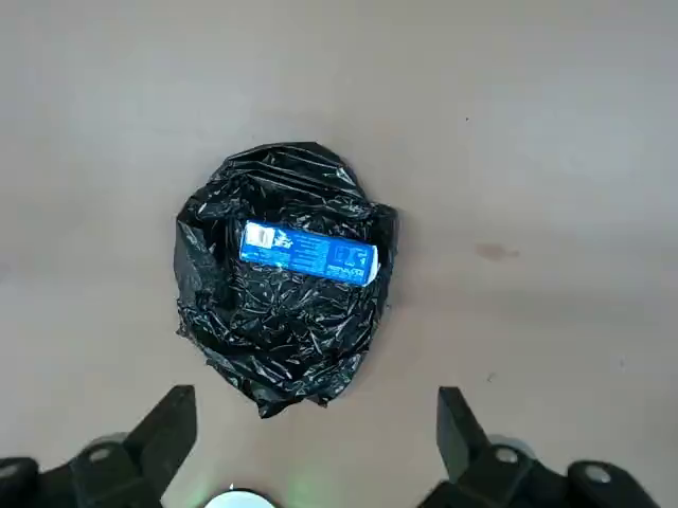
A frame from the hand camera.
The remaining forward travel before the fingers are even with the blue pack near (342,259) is 40.3 cm.
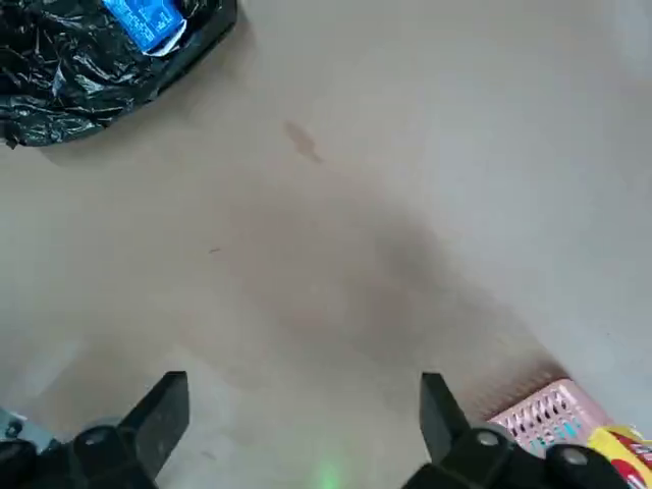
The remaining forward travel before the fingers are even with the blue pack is 28.1 cm.
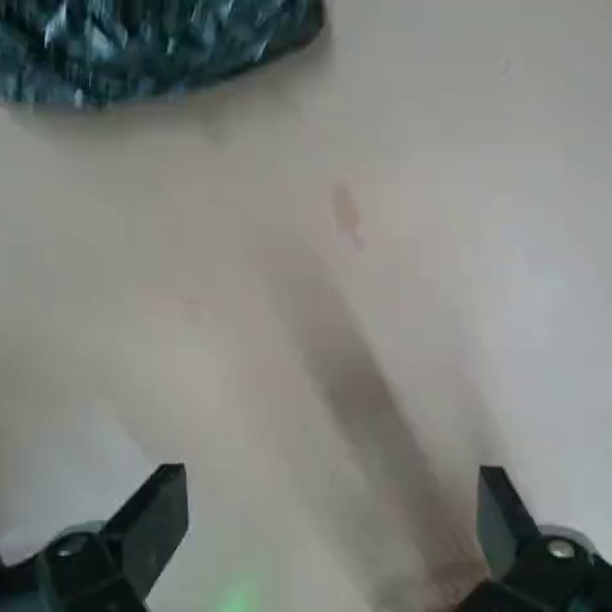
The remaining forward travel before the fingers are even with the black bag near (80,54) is 28.9 cm.
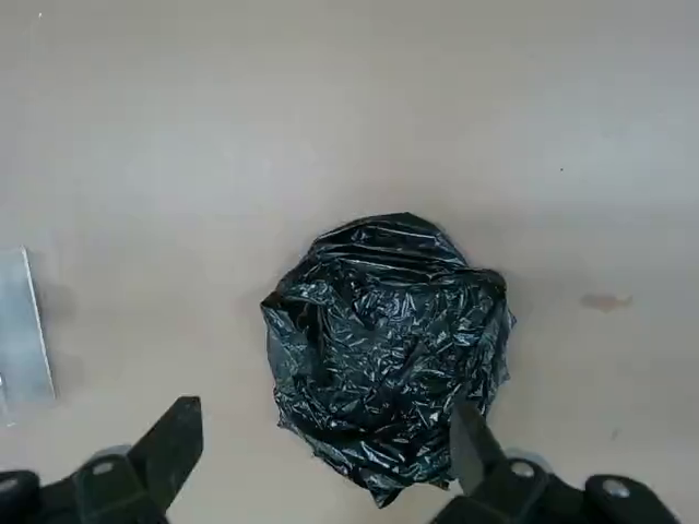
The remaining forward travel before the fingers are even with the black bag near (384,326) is 42.9 cm.
